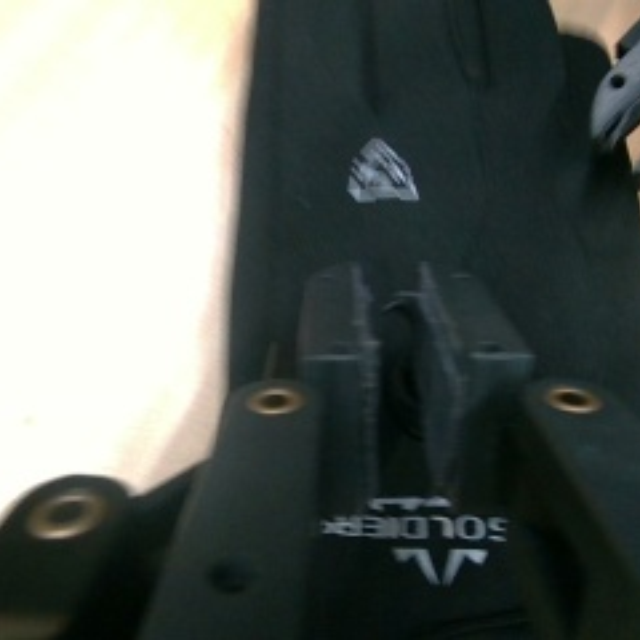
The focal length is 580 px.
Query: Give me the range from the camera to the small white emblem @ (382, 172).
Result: 165 millimeters
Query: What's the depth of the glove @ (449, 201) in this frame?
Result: 163 millimeters
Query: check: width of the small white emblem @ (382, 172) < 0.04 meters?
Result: yes
